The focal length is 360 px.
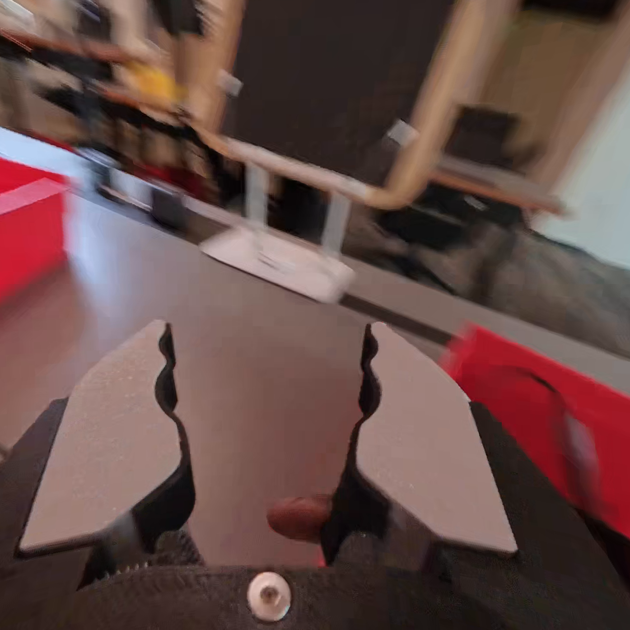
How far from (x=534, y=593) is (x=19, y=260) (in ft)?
1.711

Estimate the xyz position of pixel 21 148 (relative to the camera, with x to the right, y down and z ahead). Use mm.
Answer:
(-691, -384, 798)

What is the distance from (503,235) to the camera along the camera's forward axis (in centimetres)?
196.9

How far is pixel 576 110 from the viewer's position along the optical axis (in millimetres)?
4845

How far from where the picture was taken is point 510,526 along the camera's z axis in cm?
6.5

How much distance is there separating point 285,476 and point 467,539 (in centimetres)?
25.7

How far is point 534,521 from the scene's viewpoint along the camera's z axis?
66 millimetres

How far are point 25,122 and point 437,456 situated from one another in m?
4.585

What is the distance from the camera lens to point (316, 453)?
0.323 m

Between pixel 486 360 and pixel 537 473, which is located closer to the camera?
pixel 537 473

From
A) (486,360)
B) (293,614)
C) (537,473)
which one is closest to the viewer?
(293,614)

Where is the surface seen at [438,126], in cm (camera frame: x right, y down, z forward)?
(14.2, -22.4, 48.7)

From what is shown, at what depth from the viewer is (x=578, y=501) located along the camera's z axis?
0.319m

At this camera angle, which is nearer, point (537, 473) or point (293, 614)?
point (293, 614)

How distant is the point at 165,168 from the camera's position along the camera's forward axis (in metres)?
2.426

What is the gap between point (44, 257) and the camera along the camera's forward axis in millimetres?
436

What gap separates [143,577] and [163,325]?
8.0 cm

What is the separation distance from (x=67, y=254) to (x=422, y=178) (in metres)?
0.493

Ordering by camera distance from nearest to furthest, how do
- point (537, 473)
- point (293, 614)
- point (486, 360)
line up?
1. point (293, 614)
2. point (537, 473)
3. point (486, 360)

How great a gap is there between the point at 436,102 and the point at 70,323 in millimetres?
498

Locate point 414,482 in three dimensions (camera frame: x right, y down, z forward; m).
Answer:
(0.018, 0.033, 0.071)

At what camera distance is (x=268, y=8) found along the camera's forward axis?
511 mm
